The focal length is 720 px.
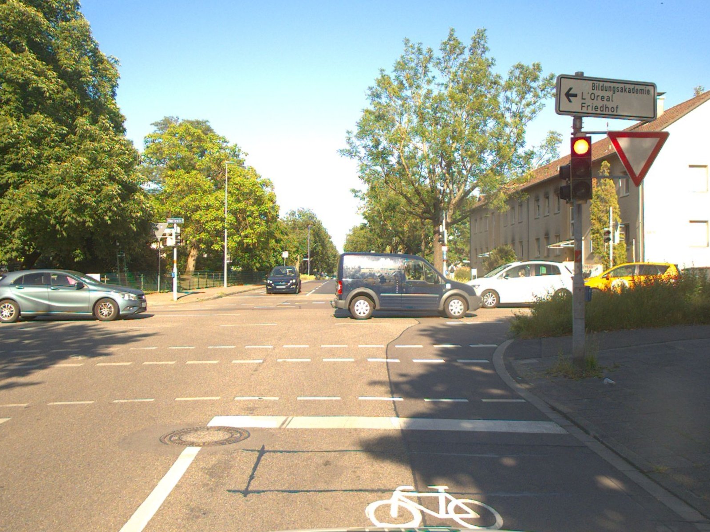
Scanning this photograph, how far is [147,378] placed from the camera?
9.81 meters

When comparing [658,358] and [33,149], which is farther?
[33,149]

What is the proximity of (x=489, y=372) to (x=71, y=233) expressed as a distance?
24.2 metres

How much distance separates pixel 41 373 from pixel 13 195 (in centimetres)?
2002

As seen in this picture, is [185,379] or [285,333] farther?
[285,333]

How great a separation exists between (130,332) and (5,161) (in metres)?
17.0

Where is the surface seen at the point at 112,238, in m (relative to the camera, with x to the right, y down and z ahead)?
(-11.32, -1.23, 33.61)

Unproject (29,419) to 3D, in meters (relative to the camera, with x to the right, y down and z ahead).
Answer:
(-3.33, 1.49, 7.38)

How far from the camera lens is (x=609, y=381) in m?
9.03

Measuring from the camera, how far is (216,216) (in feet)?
168

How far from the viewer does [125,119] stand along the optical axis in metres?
42.3

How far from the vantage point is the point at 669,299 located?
14370mm

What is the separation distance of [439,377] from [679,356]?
11.4ft

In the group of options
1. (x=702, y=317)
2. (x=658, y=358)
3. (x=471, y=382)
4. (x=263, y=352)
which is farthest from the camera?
(x=702, y=317)

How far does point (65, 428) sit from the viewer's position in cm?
687

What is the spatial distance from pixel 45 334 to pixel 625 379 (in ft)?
43.8

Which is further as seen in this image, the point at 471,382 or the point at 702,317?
the point at 702,317

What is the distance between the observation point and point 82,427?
22.7ft

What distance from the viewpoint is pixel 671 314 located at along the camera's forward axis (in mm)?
14127

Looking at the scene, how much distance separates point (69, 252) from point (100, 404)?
87.8ft

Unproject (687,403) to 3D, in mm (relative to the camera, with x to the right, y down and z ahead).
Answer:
(3505, 1380, 7507)

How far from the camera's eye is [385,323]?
18664 mm

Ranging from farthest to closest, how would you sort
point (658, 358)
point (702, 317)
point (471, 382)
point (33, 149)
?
1. point (33, 149)
2. point (702, 317)
3. point (658, 358)
4. point (471, 382)
